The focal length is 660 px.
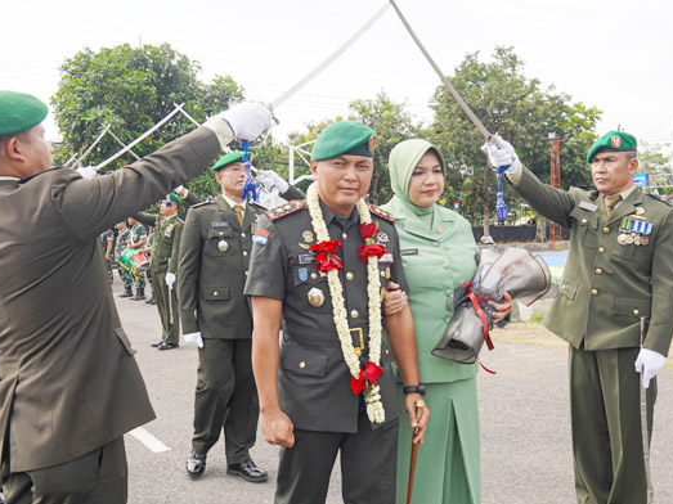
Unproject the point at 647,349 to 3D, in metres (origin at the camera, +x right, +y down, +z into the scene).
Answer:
(1.56, 0.49, 3.26)

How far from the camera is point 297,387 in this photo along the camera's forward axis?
2.44 meters

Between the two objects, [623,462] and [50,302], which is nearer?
[50,302]

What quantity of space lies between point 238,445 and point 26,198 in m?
2.78

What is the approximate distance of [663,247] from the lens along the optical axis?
337cm

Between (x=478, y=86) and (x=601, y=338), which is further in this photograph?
(x=478, y=86)

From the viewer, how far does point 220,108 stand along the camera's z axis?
19.0 m

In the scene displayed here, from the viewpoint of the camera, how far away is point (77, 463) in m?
2.07

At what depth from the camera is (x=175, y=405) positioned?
19.8 ft

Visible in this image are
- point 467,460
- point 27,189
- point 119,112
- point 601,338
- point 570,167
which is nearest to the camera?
point 27,189

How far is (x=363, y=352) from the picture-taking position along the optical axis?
8.27ft

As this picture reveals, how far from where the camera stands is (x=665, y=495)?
380 centimetres

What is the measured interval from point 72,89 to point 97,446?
16.9 m

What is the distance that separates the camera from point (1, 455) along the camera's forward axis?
7.05ft

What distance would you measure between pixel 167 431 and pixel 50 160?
3564mm

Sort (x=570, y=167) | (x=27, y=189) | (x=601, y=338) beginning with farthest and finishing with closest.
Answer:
(x=570, y=167)
(x=601, y=338)
(x=27, y=189)

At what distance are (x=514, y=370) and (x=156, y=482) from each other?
417 centimetres

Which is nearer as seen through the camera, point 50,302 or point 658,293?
point 50,302

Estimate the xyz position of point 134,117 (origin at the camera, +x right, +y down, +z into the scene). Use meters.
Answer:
(-5.23, -3.48, 17.19)

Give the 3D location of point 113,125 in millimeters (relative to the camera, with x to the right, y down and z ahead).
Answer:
(-5365, -3058, 16022)

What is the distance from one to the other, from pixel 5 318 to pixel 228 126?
0.96 meters

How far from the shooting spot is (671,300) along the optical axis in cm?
329

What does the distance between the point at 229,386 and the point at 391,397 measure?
6.93 ft
